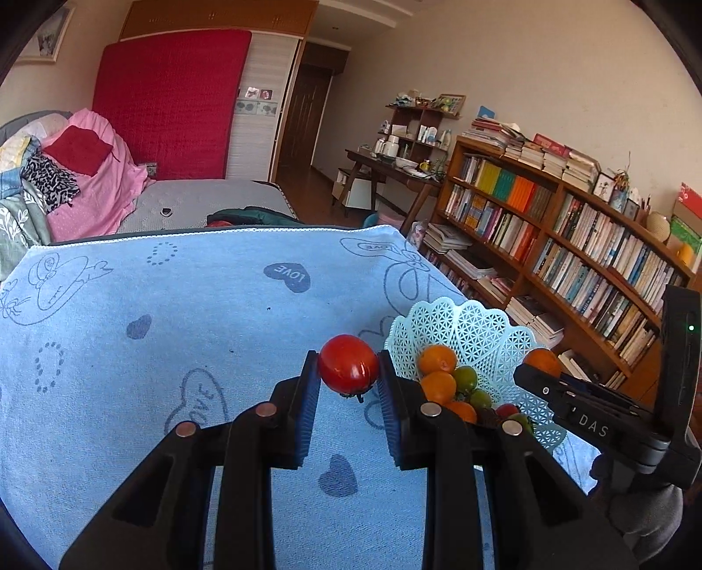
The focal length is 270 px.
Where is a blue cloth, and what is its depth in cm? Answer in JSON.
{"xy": [176, 307], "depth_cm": 26.9}
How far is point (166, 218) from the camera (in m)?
1.142
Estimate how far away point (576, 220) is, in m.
0.933
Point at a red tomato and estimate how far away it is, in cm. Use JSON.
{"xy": [348, 364], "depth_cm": 10.8}
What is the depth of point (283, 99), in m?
2.609
